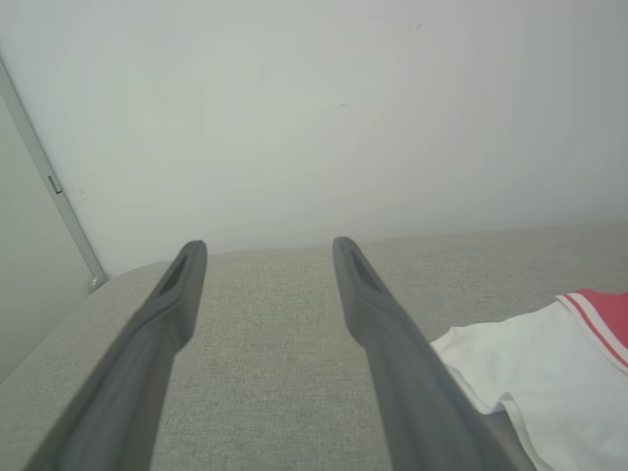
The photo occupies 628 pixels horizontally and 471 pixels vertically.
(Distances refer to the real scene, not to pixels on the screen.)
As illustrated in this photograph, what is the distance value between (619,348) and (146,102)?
0.640 m

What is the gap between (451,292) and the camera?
12.34 inches

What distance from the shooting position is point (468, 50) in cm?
46.7

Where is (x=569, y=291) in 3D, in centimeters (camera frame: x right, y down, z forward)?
(22.5, 5.0, 29.7)

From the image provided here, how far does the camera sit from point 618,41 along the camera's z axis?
45.7 centimetres

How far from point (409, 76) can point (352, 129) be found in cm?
11.1

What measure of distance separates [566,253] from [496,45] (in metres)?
0.311

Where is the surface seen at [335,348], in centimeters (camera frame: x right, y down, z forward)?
(1.7, 9.3, 26.7)

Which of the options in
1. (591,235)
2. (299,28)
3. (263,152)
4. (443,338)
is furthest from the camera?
(263,152)

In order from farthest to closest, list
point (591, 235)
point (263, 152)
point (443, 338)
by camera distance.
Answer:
point (263, 152)
point (591, 235)
point (443, 338)

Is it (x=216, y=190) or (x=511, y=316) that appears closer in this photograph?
(x=511, y=316)

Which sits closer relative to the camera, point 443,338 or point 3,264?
point 443,338

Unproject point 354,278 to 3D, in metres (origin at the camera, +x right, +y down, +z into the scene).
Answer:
(0.010, 0.011, 0.085)

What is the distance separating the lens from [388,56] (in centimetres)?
47.2

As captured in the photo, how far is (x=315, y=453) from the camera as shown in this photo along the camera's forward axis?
198mm

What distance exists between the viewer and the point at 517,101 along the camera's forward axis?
497mm

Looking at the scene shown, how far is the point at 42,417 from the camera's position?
0.779 ft

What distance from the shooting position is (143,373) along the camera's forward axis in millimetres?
63

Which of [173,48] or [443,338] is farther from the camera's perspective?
[173,48]

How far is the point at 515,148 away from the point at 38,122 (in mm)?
817

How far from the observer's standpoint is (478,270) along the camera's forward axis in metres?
0.344

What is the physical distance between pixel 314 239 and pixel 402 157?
0.211m

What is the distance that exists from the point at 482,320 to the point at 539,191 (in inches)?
15.58
